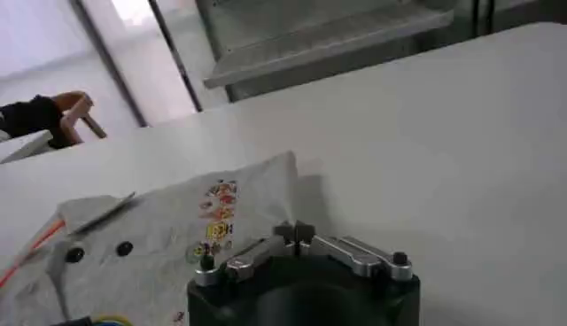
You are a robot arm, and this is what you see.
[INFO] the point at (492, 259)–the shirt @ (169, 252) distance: 245 millimeters.
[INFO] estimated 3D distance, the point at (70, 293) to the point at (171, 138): 314 millimeters.
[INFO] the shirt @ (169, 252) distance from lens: 256 millimeters.
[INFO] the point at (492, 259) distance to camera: 185 millimeters.
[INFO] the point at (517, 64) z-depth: 402 millimeters.
